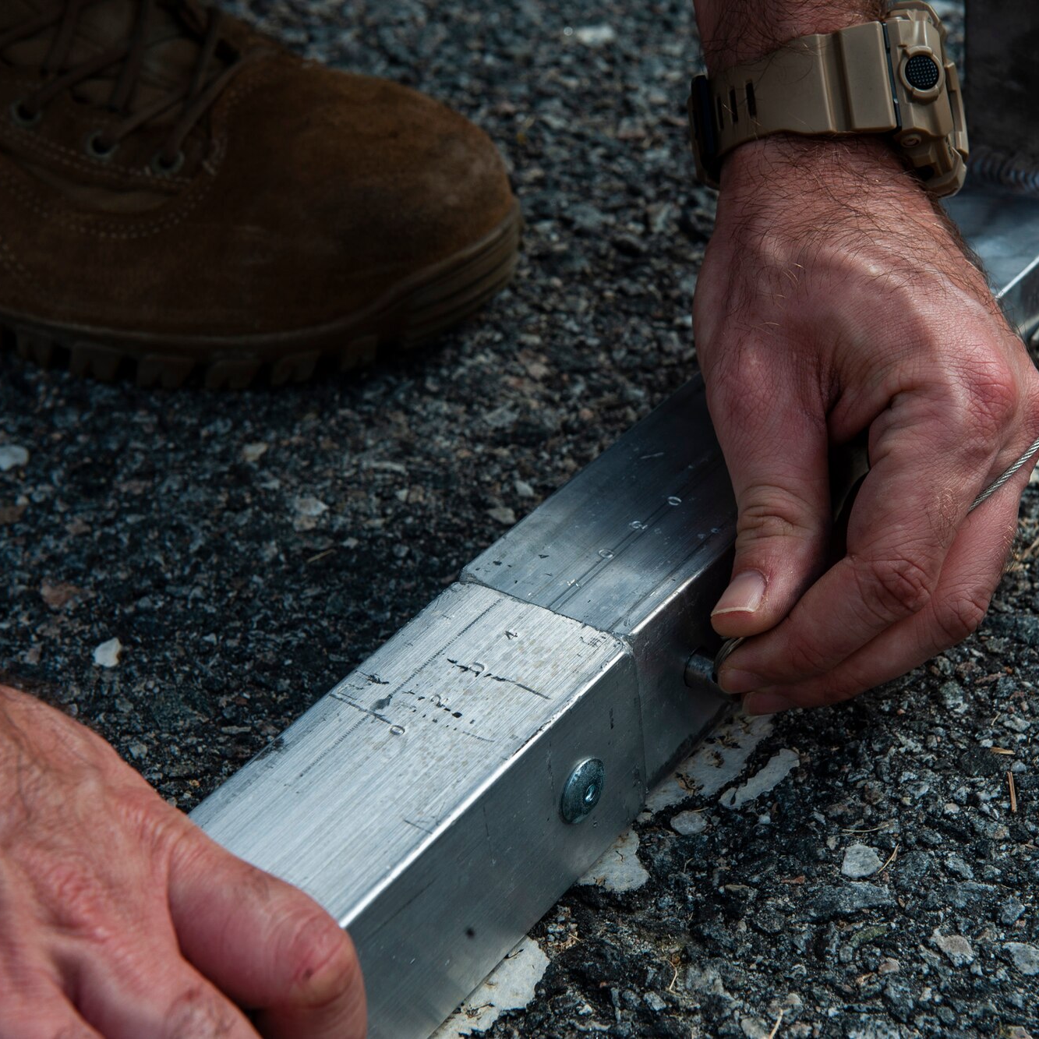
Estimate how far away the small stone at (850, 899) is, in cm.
77.7
